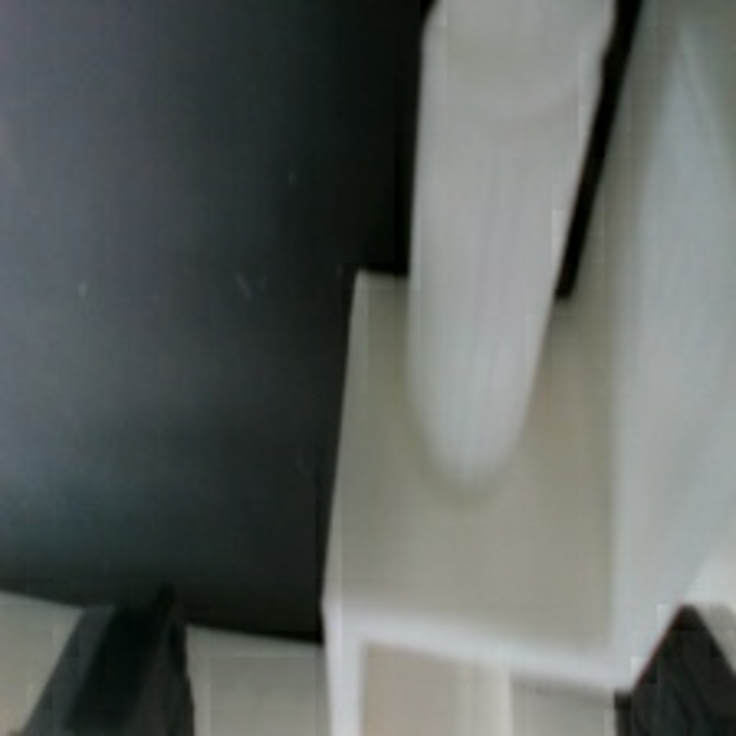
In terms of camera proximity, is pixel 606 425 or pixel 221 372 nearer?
pixel 606 425

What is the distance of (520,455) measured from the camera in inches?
2.58

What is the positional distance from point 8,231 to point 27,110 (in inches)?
0.65

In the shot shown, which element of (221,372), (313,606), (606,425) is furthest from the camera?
(313,606)

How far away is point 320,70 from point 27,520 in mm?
104

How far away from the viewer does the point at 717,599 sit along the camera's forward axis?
101 millimetres

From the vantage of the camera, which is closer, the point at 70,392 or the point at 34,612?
the point at 70,392

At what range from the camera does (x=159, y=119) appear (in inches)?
2.78

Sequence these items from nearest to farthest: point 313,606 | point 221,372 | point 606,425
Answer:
point 606,425, point 221,372, point 313,606

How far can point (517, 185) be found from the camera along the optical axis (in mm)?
45

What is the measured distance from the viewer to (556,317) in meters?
0.075

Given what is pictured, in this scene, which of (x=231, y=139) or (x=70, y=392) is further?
(x=70, y=392)

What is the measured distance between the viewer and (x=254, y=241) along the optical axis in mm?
78

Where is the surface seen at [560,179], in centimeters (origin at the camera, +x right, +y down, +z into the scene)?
(1.6, -0.9, 4.5)

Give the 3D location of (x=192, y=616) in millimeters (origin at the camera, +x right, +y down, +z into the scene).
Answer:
(-48, 38, 137)

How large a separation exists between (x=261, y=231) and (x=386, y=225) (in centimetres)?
1.9

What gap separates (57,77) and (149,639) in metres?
0.045

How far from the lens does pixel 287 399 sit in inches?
3.69

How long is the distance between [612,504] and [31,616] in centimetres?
14.7

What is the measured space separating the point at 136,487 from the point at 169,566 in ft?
0.062

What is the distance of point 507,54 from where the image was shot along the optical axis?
0.138 feet

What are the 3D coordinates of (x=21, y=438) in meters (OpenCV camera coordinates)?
(-0.073, 0.009, 0.108)

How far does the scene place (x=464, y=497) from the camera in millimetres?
63
